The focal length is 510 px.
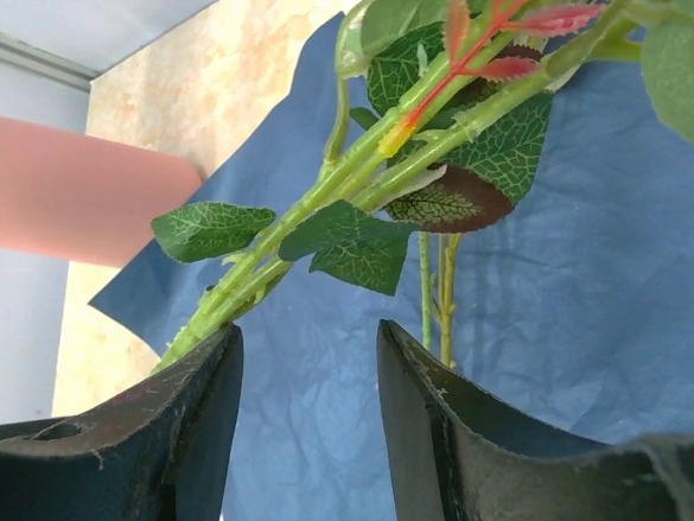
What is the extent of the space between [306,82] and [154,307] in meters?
0.256

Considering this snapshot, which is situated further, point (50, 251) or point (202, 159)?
point (202, 159)

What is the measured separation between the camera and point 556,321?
276mm

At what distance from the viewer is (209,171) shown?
512mm

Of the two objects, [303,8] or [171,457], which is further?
[303,8]

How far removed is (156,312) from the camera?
0.492 m

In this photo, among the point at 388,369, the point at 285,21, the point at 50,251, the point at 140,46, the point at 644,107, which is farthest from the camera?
the point at 140,46

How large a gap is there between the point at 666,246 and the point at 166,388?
244 millimetres

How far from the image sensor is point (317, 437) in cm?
37.4

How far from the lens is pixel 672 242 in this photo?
24.7cm

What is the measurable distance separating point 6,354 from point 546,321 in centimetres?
73.3

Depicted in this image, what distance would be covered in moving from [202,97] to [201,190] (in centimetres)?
12.7

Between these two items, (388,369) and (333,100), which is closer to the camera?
(388,369)

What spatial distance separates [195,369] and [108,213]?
14.91 inches

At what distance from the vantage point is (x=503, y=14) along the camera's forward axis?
0.109 metres

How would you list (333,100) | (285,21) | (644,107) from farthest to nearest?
(285,21) → (333,100) → (644,107)

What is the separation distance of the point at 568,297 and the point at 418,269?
9.4cm

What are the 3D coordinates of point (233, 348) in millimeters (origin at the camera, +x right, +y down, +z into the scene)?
(-29, 22, 128)

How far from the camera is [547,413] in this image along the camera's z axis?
272 millimetres

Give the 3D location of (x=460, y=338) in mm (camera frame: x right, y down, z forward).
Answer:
(68, 47, 311)

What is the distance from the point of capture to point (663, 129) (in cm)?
25.5

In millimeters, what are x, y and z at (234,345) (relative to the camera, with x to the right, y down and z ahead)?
(-29, 22, 130)

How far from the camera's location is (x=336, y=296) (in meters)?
0.379
